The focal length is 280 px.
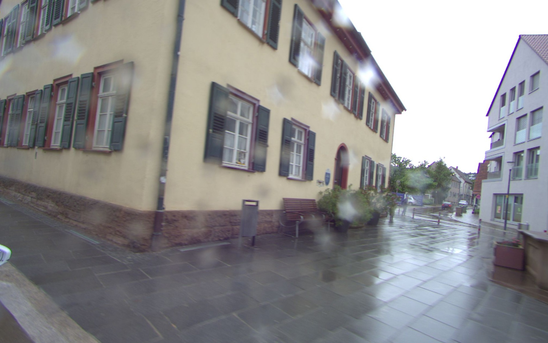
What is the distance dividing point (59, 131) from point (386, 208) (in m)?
11.9

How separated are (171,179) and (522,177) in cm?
2792

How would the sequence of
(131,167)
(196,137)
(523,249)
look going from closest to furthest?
(131,167), (196,137), (523,249)

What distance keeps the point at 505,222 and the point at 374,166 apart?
58.6ft

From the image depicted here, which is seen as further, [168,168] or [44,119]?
[44,119]

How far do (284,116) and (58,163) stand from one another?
5555mm

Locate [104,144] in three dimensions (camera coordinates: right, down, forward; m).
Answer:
(-3.40, -0.66, 5.62)

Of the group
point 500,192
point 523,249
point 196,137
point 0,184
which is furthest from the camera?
point 500,192

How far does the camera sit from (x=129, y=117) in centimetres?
496

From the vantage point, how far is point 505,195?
25380 millimetres

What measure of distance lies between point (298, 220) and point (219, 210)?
92.2 inches

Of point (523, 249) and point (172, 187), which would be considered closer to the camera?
point (172, 187)

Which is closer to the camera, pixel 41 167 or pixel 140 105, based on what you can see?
pixel 140 105

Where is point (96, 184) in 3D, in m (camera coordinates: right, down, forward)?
(-3.40, 0.10, 5.36)

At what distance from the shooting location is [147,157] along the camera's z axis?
4559mm

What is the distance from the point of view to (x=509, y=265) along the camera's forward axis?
7.02m

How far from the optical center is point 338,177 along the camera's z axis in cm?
1296

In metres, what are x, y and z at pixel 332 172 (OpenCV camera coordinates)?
(2.18, -0.26, 10.75)

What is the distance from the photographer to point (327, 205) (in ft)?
29.3

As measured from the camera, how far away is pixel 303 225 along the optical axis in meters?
8.88

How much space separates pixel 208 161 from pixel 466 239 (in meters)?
11.5

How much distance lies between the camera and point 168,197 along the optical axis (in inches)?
193

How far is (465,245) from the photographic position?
1010 centimetres
